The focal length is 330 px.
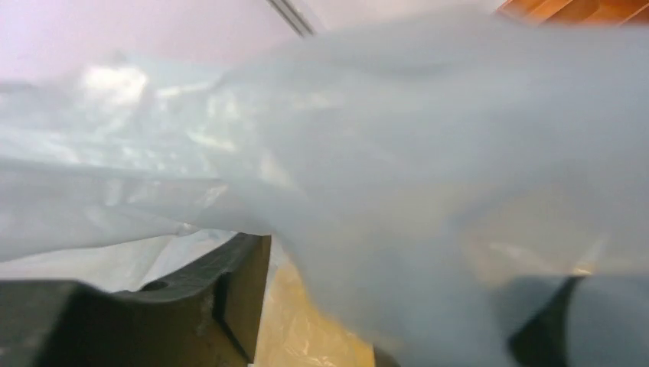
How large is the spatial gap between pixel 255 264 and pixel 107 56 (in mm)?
634

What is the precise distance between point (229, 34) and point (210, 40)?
0.167ft

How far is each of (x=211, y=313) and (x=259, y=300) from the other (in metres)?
0.056

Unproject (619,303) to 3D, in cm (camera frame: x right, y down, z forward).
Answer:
(3.1, 1.2, 3.4)

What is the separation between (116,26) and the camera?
22.73 inches

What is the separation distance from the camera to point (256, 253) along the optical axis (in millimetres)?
115

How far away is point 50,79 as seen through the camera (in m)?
0.523

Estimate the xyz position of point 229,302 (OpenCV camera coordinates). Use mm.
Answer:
(-23, 29, 82)

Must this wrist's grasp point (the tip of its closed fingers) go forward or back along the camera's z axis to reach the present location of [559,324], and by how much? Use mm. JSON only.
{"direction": "back", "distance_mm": 117}

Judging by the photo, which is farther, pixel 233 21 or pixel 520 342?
pixel 233 21

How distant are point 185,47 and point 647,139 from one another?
2.392 ft

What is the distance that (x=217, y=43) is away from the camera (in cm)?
70.3

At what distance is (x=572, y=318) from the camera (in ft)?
0.105

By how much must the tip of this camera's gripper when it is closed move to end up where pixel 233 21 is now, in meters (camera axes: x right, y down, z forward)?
(-0.187, -0.383, 0.573)

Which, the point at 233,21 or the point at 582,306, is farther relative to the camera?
the point at 233,21

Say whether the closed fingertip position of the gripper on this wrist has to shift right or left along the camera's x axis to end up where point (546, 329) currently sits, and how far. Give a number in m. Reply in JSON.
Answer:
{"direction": "right", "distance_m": 0.026}

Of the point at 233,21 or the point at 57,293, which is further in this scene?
the point at 233,21

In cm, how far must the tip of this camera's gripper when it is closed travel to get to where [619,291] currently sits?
12.1

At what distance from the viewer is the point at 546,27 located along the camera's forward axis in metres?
0.472

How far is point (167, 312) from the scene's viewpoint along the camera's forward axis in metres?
0.050

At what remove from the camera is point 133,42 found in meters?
0.598

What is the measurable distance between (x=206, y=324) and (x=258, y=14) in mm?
825

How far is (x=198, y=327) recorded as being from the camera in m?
0.062

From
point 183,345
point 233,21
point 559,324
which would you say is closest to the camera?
point 559,324

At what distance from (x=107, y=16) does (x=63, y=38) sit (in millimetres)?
82

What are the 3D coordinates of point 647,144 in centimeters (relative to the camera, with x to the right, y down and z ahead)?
(34.4, -4.6, 34.5)

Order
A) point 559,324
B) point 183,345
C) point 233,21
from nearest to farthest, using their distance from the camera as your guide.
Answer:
1. point 559,324
2. point 183,345
3. point 233,21
